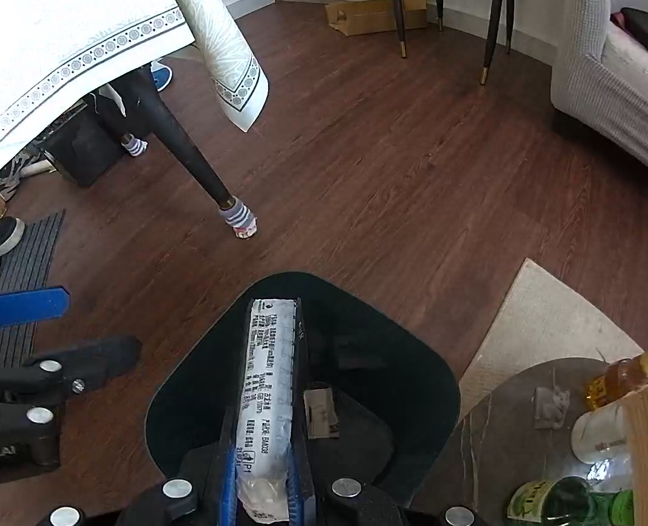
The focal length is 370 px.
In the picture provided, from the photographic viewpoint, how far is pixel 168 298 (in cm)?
68.0

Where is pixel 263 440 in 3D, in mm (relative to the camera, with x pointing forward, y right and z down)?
(98, -17, 51)

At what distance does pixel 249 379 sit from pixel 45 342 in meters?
0.82

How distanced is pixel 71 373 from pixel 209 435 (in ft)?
1.12

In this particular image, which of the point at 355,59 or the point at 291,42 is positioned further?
the point at 291,42

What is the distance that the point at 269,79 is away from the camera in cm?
113.7

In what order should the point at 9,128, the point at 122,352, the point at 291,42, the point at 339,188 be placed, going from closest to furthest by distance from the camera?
1. the point at 122,352
2. the point at 9,128
3. the point at 339,188
4. the point at 291,42

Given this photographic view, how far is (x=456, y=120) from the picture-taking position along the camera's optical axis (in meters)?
0.93

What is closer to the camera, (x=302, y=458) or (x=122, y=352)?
(x=302, y=458)

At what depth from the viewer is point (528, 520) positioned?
25.4 centimetres

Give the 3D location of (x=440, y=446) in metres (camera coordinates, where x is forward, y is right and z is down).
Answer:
(0.248, 0.094, 0.134)

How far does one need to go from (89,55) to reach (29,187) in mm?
1100

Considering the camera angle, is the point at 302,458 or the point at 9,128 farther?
the point at 9,128

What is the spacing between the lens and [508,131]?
0.89 meters

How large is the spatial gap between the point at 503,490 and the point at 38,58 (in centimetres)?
69.0

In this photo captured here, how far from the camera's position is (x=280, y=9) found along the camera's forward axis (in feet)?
5.48

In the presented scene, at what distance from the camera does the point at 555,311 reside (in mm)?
595

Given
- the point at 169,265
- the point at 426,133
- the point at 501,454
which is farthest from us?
the point at 426,133

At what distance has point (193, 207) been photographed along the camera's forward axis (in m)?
0.82

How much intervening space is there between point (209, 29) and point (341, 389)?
52.5cm

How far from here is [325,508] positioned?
0.07m

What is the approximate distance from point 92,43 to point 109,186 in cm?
74.4

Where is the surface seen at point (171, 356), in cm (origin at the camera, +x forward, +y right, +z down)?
(61.0, -27.2, 16.5)
